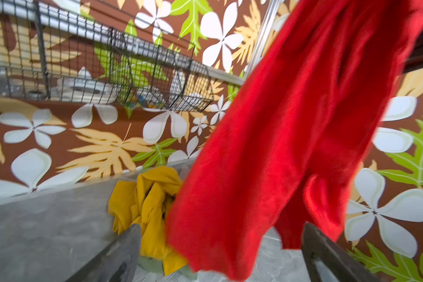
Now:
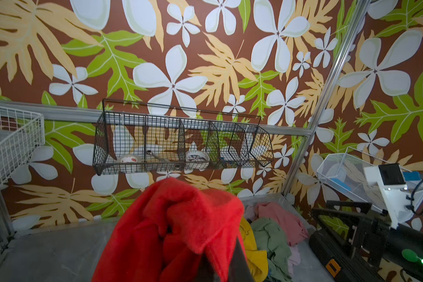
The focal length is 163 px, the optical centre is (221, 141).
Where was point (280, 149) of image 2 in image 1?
[217, 101]
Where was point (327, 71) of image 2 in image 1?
[264, 9]
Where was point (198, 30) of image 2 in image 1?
out of view
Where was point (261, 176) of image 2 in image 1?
[196, 134]
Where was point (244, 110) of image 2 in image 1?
[171, 30]
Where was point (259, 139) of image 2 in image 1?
[192, 83]
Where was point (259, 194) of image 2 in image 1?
[193, 156]
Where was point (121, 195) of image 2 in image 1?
out of view
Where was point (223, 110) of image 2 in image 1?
[137, 19]
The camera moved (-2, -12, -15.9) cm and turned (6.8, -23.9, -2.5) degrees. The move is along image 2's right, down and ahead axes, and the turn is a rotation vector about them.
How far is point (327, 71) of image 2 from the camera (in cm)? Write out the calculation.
Match in image 1: (264, 9)
Lens distortion: small, but non-square pixels can throw off triangulation
Depth by eye ≈ 76.8 cm
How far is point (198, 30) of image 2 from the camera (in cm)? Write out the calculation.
Match in image 1: out of view, so can't triangulate
Depth by eye ≈ 49.3 cm
